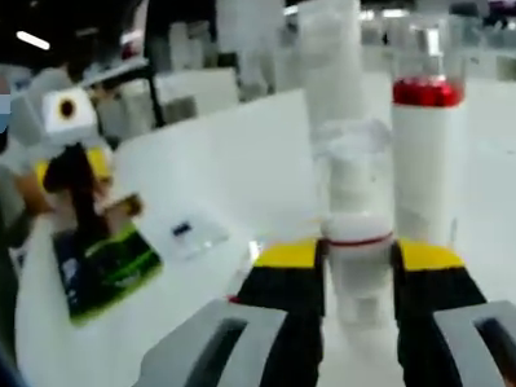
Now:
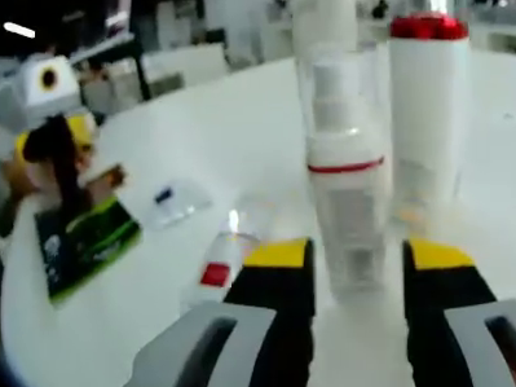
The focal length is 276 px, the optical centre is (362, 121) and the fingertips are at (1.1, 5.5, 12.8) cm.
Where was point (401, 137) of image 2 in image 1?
[402, 189]
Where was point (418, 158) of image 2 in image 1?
[417, 209]
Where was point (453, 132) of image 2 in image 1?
[448, 187]
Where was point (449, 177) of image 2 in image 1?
[445, 227]
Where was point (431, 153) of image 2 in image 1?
[429, 205]
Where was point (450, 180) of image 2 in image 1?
[446, 229]
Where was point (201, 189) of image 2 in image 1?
[217, 223]
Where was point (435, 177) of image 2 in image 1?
[432, 226]
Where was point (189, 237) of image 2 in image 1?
[207, 271]
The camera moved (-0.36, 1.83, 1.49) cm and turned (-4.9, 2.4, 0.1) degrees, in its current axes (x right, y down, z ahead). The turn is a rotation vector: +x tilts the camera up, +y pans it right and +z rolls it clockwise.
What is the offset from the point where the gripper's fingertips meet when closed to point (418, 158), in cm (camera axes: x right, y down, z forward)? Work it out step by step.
In image 1: (417, 209)
Lens distortion: too large to triangulate
Depth: about 14.5 cm
Right of the camera = (x - centre x) * depth / focal length = (418 - 362) * 14.5 / 276 = 2.9 cm
Down from the camera = (y - centre y) * depth / focal length = (158 - 121) * 14.5 / 276 = 1.9 cm
Offset = (right, down, depth) - fingertips = (2.9, 1.9, 14.5) - (1.1, 5.5, 12.8) = (1.8, -3.6, 1.7) cm
Would closing now pinch that exact spot? no
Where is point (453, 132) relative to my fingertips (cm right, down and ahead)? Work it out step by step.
In image 1: (448, 187)
Lens distortion: too large to triangulate
Depth: about 13.6 cm
Right of the camera: about 4.7 cm
Down from the camera: about 0.6 cm
Offset = (right, down, depth) - fingertips = (4.7, 0.6, 13.6) - (1.1, 5.5, 12.8) = (3.6, -4.9, 0.8) cm
Would closing now pinch that exact spot? no
